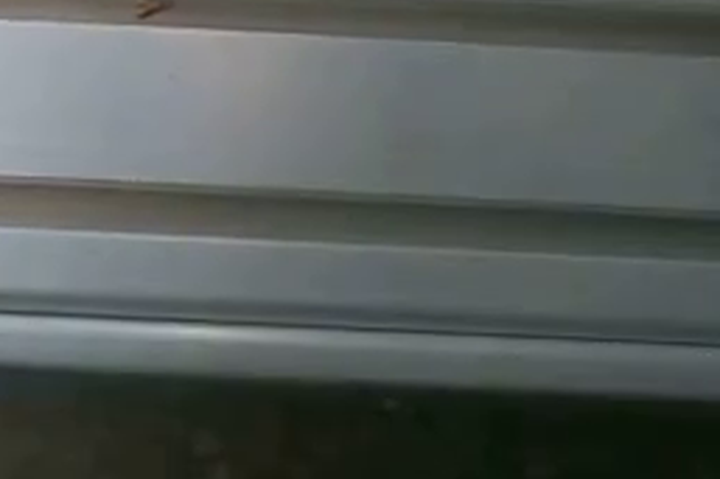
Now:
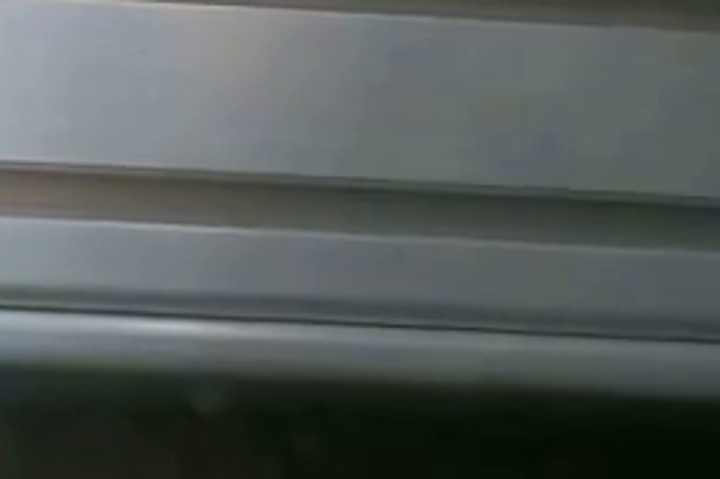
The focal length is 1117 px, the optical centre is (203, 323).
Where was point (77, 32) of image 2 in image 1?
[115, 56]
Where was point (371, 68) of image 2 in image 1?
[389, 90]
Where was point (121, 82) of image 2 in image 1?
[157, 104]
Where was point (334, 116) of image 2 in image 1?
[355, 135]
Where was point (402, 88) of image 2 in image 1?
[418, 109]
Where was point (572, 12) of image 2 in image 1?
[577, 38]
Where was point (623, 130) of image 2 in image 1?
[624, 147]
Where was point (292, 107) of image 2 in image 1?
[316, 127]
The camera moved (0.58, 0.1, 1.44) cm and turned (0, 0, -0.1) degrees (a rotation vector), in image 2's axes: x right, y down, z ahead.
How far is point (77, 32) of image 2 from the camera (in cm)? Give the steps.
Same point in image 1: (115, 56)
Lens distortion: small
With the camera's turn undone = (115, 56) rotated by (0, 0, 0.1) degrees = (115, 56)
Disparity in x = 115 - 77 = 38 px
Pixels from centre = 115 - 203 = -88 px
Depth = (focal length * move right - pixels from centre * move ahead) / disparity = (1117 * 0.58 - (-88) * 1.44) / 38 = (647.86 - (-126.72)) / 38 = 774.58 / 38 = 20.4 cm
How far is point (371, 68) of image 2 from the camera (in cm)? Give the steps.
Same point in image 1: (389, 90)
Lens distortion: small
With the camera's turn undone = (389, 90) rotated by (0, 0, 0.1) degrees = (389, 90)
Disparity in y = 90 - 68 = 22 px
Pixels from centre = 90 - 323 = -233 px
Depth = (focal length * move down - pixels from centre * move ahead) / disparity = (1117 * 0.1 - (-233) * 1.44) / 22 = (111.7 - (-335.52)) / 22 = 447.22 / 22 = 20.3 cm
